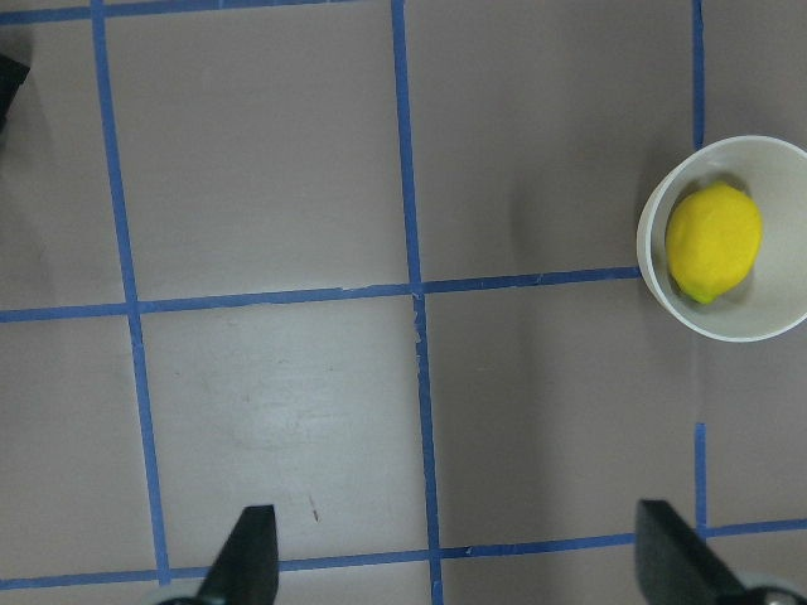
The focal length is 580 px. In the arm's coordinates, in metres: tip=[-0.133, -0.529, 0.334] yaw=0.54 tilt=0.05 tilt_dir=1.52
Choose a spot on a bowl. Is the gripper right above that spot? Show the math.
Bowl: pixel (766, 167)
Spot straight below the gripper: (412, 345)
Offset right in the picture: about 0.271 m
Offset up in the picture: about 0.136 m
Picture right, in the arm's axes = (cos(yaw), sin(yaw)) = (cos(0.54), sin(0.54)) = (0.858, 0.514)
Picture up, in the arm's axes = (-sin(yaw), cos(yaw)) = (-0.514, 0.858)
Move = offset right * picture right + offset up * picture up = 0.271 * (0.858, 0.514) + 0.136 * (-0.514, 0.858) = (0.163, 0.256) m
New position = tip + move = (-0.133, -0.529) + (0.163, 0.256) = (0.030, -0.273) m
Length of the move = sqrt(0.163^2 + 0.256^2) = 0.303 m
Lined up (within 0.02 m)? 0.303 >= 0.02, so no
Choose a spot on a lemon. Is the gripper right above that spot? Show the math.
Lemon: pixel (715, 226)
Spot straight below the gripper: (412, 345)
Offset right in the picture: about 0.228 m
Offset up in the picture: about 0.092 m
Picture right, in the arm's axes = (cos(yaw), sin(yaw)) = (cos(0.54), sin(0.54)) = (0.858, 0.514)
Picture up, in the arm's axes = (-sin(yaw), cos(yaw)) = (-0.514, 0.858)
Move = offset right * picture right + offset up * picture up = 0.228 * (0.858, 0.514) + 0.092 * (-0.514, 0.858) = (0.148, 0.196) m
New position = tip + move = (-0.133, -0.529) + (0.148, 0.196) = (0.015, -0.333) m
Length of the move = sqrt(0.148^2 + 0.196^2) = 0.246 m
Lined up (within 0.02 m)? 0.246 >= 0.02, so no
